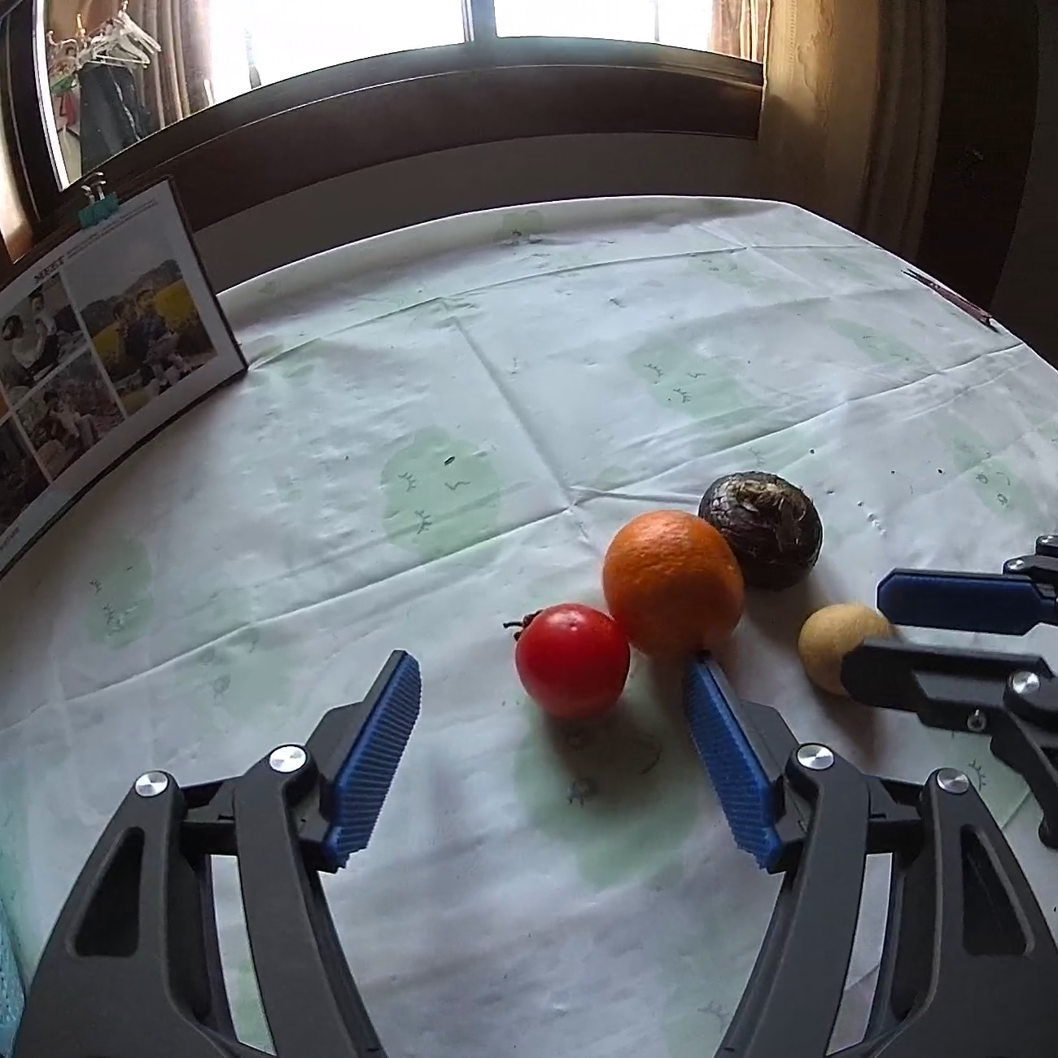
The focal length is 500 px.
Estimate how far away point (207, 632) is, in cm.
14.5
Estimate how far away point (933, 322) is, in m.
0.274
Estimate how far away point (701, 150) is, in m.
0.601
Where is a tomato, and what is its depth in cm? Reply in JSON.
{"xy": [573, 655], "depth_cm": 11.2}
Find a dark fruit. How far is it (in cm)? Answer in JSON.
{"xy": [771, 526], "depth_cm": 13.6}
